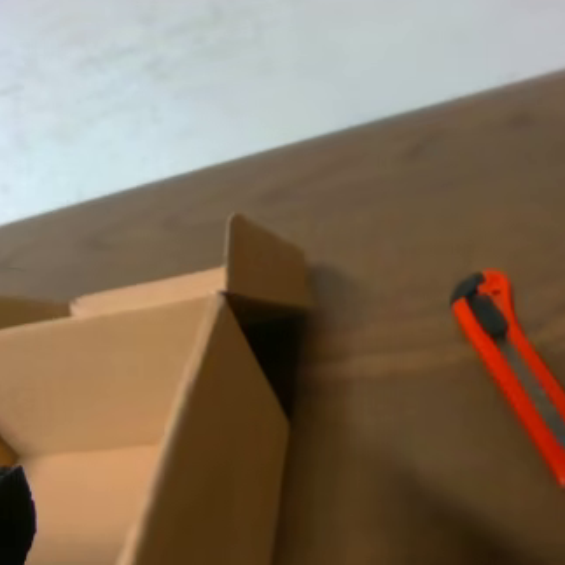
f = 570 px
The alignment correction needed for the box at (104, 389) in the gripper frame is 0.11 m to the left and 0.10 m down.
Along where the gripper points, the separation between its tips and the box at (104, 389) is 0.19 m.
